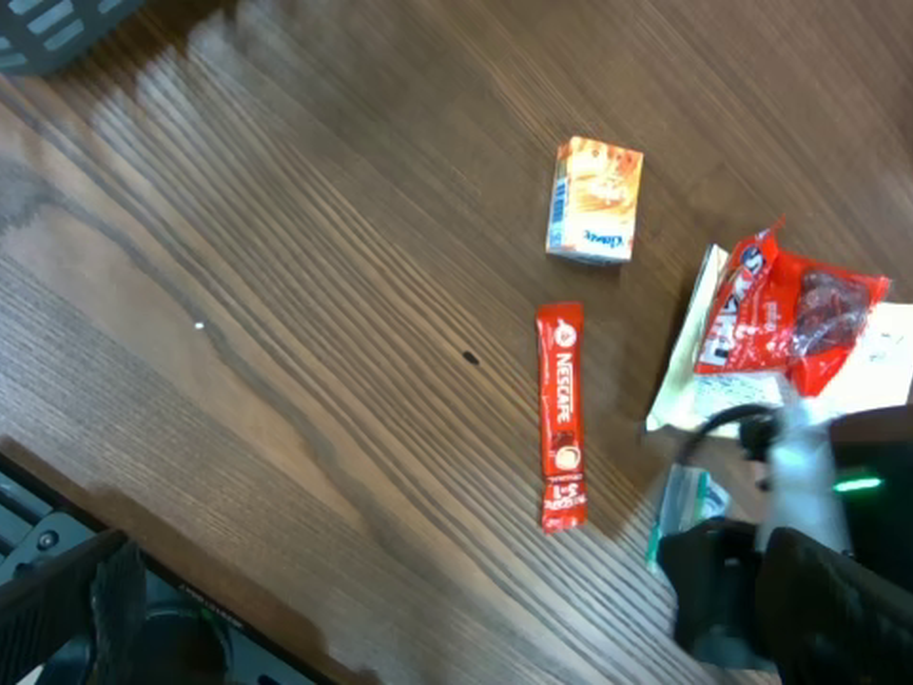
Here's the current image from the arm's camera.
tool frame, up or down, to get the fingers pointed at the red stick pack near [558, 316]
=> down
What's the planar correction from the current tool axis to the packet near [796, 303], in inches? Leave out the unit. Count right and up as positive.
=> (8.7, -3.1)
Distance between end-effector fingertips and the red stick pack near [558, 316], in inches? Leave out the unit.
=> 13.0
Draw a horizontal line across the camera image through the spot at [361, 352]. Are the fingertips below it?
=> yes
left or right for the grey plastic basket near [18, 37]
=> left
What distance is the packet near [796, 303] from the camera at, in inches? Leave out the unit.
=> 15.6
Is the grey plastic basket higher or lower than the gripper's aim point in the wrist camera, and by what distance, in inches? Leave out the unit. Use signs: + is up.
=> 3.0
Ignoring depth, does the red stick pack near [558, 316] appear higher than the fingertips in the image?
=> yes
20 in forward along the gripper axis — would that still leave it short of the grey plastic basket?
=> no
